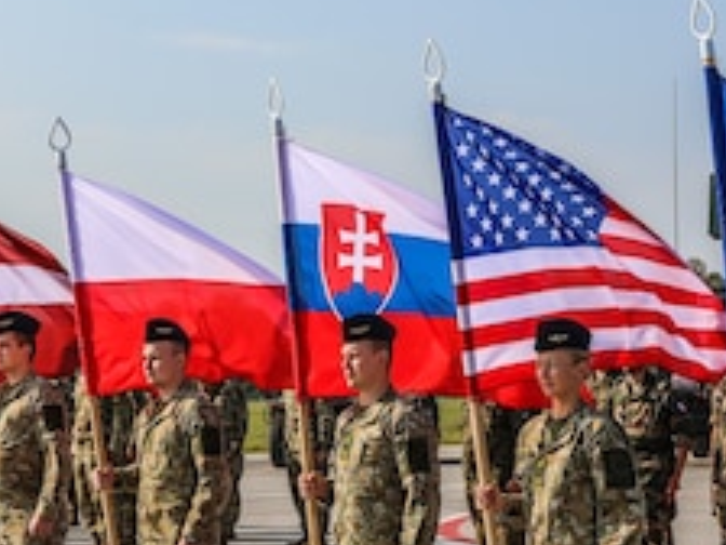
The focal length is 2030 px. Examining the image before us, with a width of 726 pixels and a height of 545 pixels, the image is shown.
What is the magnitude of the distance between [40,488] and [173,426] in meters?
1.38

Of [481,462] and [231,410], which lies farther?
[231,410]

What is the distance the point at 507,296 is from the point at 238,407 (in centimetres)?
1176

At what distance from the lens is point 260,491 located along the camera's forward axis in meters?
27.5

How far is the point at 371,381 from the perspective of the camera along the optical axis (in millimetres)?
8304

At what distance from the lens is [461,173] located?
26.3 feet

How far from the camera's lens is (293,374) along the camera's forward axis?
9.04 metres

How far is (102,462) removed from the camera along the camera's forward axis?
8.99 m

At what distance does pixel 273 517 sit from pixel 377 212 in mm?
14675

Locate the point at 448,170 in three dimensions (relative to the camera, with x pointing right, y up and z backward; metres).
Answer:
(0.34, 0.40, -8.00)

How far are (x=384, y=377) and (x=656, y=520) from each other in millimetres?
5399

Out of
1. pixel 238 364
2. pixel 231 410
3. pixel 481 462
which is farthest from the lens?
pixel 231 410

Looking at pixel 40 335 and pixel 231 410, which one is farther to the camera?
pixel 231 410

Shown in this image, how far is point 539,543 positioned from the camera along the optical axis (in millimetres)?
7491

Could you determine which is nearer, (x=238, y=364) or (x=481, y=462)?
(x=481, y=462)

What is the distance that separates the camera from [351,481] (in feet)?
27.2

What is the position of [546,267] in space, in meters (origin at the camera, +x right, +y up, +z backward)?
(0.71, 0.02, -7.91)

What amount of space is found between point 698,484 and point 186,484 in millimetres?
20599

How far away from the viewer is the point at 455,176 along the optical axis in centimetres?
800

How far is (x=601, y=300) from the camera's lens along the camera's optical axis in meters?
7.96

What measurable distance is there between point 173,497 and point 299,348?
110 cm

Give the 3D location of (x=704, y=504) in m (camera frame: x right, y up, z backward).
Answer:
(4.21, -2.86, -24.94)

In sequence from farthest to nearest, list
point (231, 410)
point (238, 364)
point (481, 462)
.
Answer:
1. point (231, 410)
2. point (238, 364)
3. point (481, 462)
